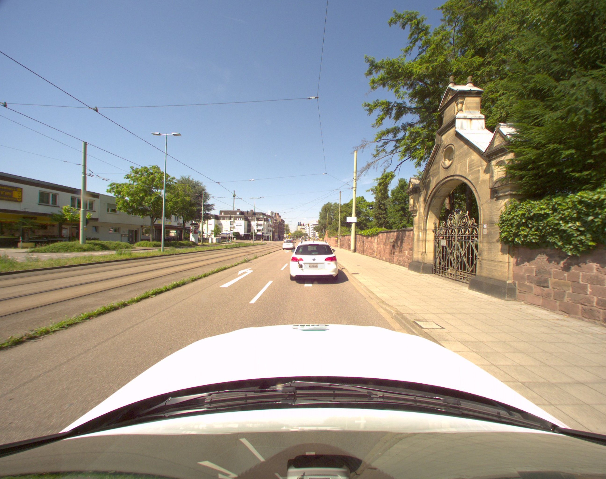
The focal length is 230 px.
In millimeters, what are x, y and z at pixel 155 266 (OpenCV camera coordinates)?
(-7915, 1445, 11831)

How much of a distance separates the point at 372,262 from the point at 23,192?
3410 cm

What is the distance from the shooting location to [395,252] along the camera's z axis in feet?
41.8

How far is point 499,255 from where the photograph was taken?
227 inches

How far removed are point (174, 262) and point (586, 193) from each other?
16.0 metres

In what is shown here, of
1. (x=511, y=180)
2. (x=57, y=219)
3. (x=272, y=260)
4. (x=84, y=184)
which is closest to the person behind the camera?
(x=511, y=180)

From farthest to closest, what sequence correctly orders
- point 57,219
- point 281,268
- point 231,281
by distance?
1. point 57,219
2. point 281,268
3. point 231,281

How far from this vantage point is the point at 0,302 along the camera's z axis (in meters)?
5.19

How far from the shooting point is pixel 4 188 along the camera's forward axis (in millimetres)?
21128

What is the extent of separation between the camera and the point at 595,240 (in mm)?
3686

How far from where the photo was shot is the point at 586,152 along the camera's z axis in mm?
4120

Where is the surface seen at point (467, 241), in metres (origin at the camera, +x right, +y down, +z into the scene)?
(4.79, 0.10, 6.79)

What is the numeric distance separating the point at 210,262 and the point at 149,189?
24.5 meters

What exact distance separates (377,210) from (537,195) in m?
29.7

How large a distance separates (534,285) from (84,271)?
50.2 feet

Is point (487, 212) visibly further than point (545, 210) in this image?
Yes

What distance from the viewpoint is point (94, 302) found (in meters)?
5.35

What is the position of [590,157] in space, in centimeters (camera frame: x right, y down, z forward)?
(514, -145, 411)

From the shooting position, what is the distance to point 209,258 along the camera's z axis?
53.2 feet

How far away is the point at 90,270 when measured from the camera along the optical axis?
9930 mm

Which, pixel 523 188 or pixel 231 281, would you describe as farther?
pixel 231 281

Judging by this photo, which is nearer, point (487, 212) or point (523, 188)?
point (523, 188)

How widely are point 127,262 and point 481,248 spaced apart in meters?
16.8
